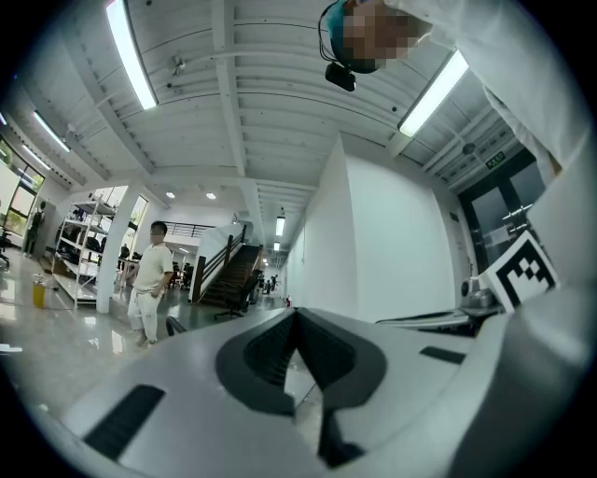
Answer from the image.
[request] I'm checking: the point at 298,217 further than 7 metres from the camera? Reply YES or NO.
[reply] NO
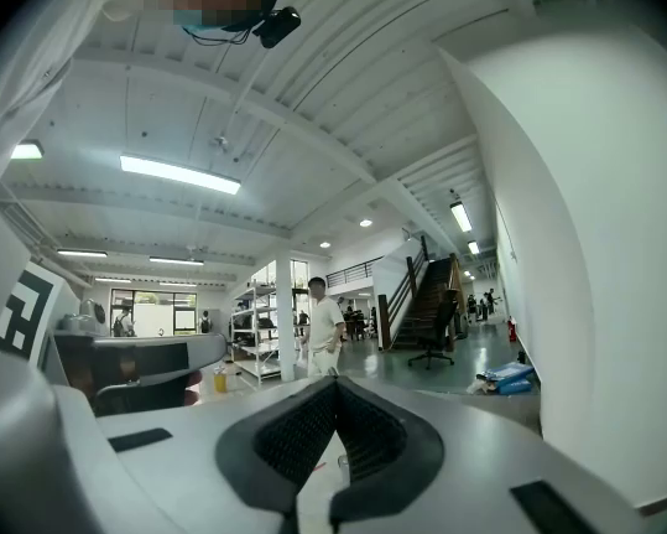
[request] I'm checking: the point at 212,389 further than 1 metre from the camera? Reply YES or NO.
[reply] YES
